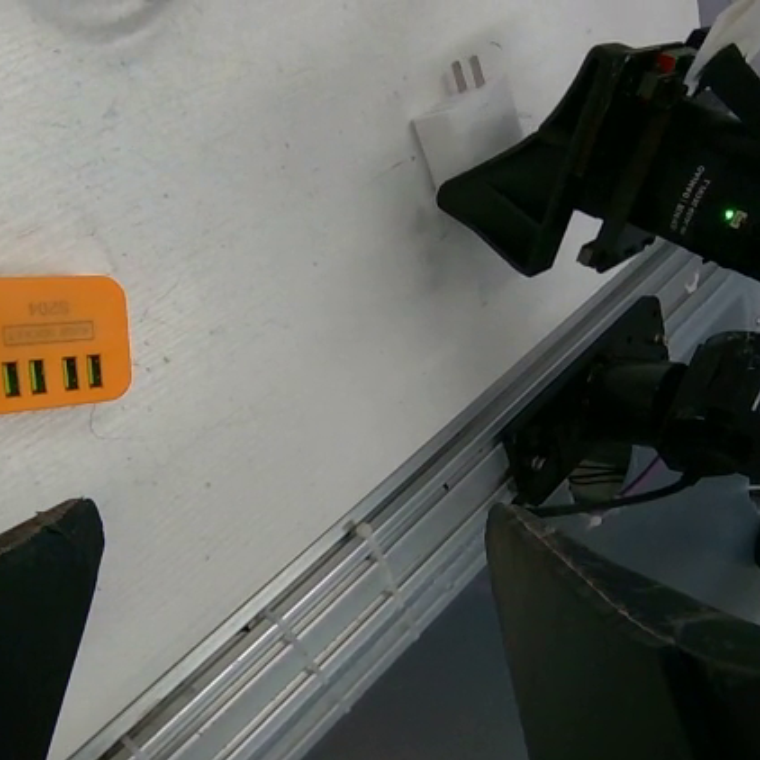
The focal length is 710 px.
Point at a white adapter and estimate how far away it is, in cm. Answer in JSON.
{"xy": [476, 125], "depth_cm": 38.6}
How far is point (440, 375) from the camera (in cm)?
43.7
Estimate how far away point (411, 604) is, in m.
0.459
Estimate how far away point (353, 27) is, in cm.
35.4
